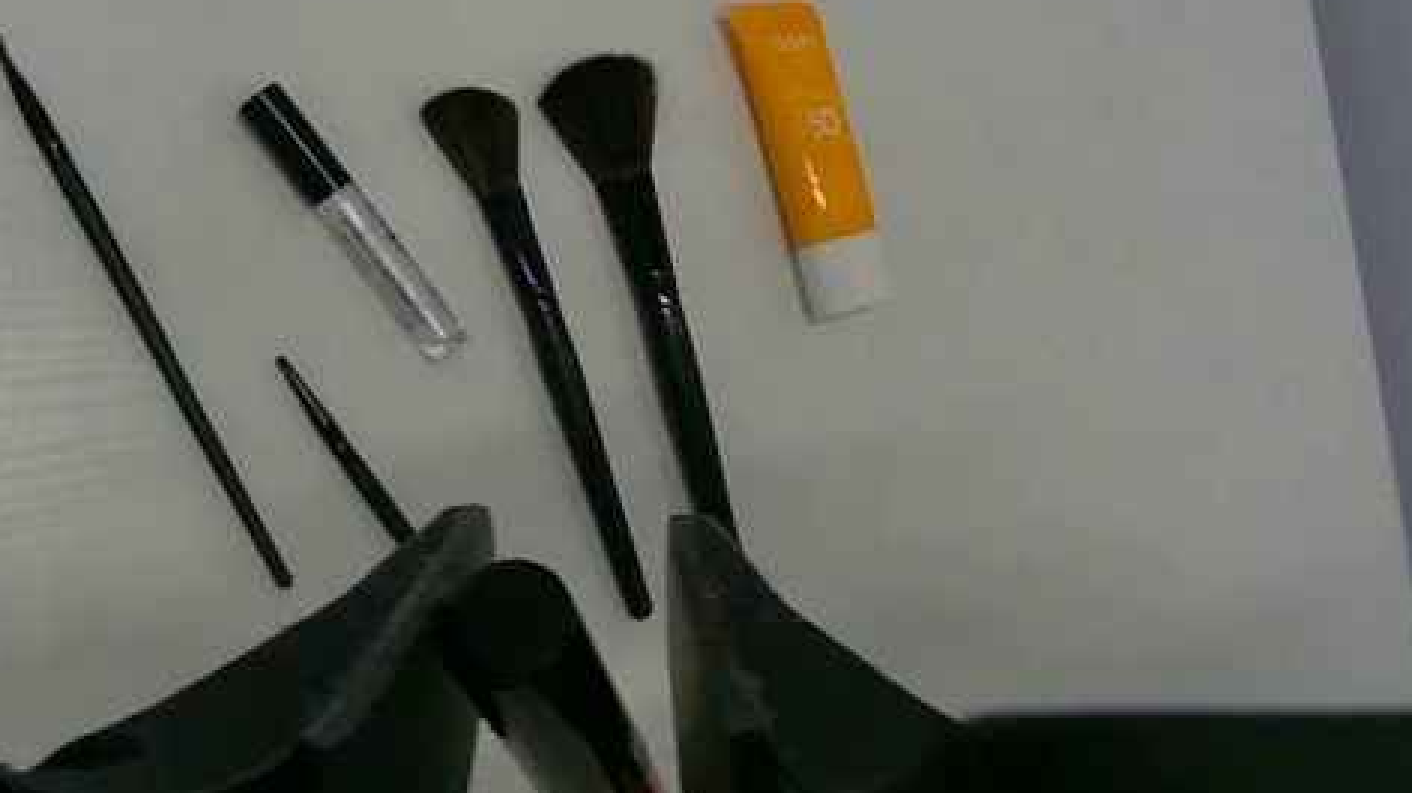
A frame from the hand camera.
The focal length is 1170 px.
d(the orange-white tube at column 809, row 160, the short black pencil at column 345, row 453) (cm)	19.5
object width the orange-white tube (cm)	3.5
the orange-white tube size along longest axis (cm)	11.4
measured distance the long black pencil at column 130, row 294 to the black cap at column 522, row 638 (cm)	23.1
